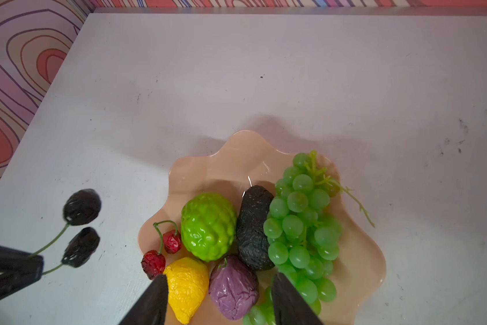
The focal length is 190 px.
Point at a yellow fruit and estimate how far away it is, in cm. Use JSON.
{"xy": [187, 274], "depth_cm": 20.6}
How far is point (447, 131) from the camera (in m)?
0.233
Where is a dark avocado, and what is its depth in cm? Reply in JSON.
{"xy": [253, 244], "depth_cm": 20.8}
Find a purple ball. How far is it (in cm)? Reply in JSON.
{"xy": [233, 281], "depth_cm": 20.4}
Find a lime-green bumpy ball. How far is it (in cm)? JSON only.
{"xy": [208, 220], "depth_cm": 21.1}
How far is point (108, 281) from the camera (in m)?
0.314
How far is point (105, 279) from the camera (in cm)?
31.8
